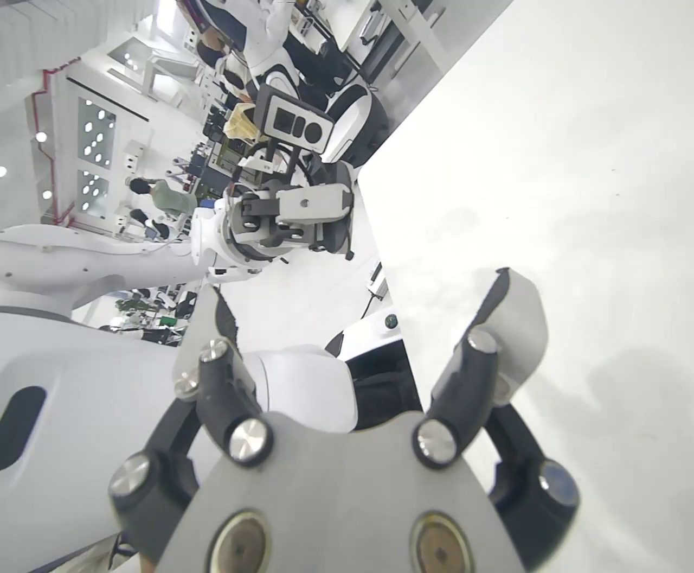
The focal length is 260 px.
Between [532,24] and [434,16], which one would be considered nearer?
[532,24]

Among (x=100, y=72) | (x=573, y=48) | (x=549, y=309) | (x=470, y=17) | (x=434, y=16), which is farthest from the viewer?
(x=100, y=72)

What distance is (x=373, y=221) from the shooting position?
0.49m

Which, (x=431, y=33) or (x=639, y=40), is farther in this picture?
(x=431, y=33)

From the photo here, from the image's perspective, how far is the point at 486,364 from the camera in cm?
6.9

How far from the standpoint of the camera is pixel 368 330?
2.861 ft

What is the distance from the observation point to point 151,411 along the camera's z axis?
309 millimetres

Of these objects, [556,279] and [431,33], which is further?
[431,33]

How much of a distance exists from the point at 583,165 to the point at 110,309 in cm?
565.7

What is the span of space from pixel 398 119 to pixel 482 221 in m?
1.68

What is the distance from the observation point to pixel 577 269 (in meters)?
0.24

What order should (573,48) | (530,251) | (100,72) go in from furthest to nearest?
(100,72)
(573,48)
(530,251)

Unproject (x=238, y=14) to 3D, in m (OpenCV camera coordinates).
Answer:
(-0.506, -1.157, 1.086)

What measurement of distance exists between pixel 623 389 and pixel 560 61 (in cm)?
37.8

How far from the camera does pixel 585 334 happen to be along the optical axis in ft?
0.72

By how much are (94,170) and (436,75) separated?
21.069 ft

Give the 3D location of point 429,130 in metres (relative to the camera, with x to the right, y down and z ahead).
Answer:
(0.145, -0.261, 0.449)

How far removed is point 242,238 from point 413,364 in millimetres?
269

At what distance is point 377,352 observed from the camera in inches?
32.00

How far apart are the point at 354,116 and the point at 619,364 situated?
171.3 cm

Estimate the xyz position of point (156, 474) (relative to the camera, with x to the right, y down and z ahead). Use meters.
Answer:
(-0.050, 0.052, 0.062)

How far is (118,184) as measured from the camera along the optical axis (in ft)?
16.00

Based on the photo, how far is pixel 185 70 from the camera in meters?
4.58
